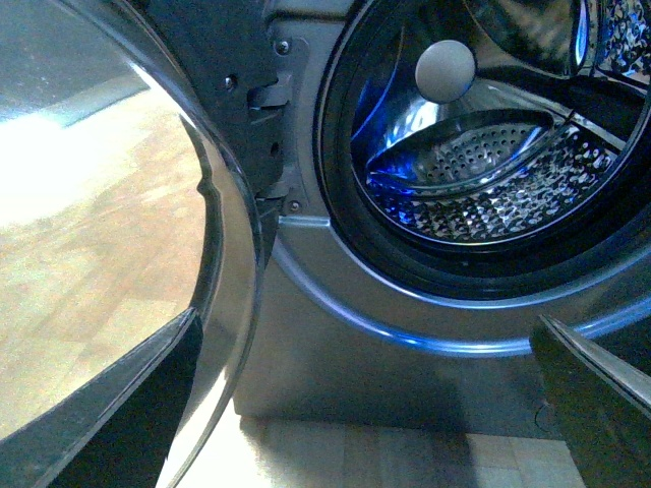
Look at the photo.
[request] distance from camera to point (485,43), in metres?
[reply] 0.706 m
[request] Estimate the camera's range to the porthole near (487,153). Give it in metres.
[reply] 0.809 m
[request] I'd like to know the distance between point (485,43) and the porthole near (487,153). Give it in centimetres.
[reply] 20.2 cm
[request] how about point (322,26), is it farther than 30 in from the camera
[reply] Nope
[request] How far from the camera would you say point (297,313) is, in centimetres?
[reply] 49.6 cm
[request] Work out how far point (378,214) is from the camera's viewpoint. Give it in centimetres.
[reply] 48.3 cm
